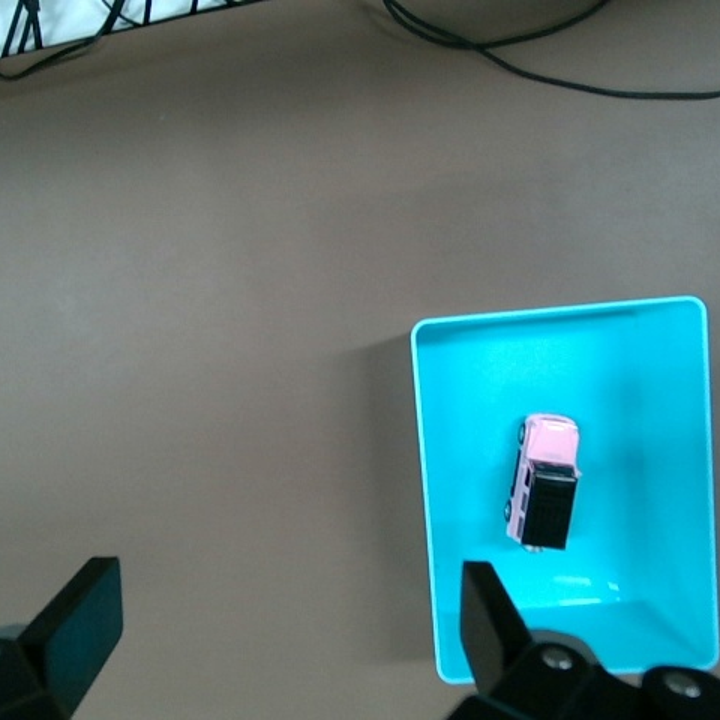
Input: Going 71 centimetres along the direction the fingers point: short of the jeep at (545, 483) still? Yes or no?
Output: No
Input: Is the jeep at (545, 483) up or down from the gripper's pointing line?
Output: Down
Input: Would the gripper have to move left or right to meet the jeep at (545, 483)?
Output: Right
